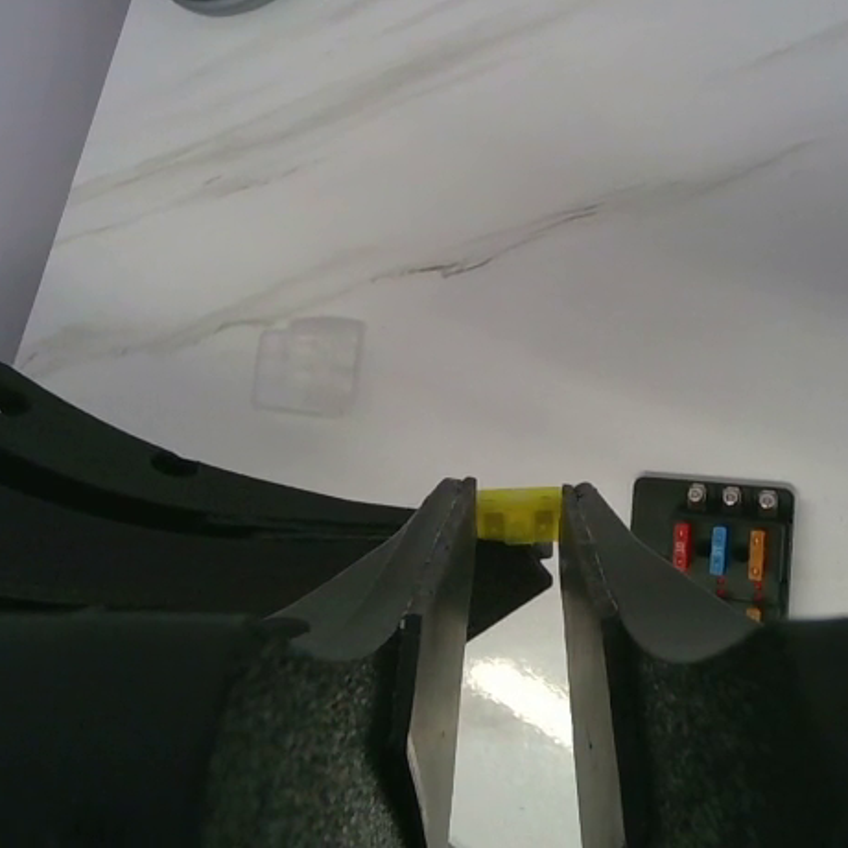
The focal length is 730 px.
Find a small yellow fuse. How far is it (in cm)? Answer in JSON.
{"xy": [517, 511], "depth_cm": 14.5}
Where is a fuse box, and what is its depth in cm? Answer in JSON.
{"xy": [714, 539], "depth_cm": 29.4}
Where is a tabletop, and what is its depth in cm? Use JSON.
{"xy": [802, 222], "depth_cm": 31.9}
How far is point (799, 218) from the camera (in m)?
0.320
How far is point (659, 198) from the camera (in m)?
0.351
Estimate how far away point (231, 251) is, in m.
0.487
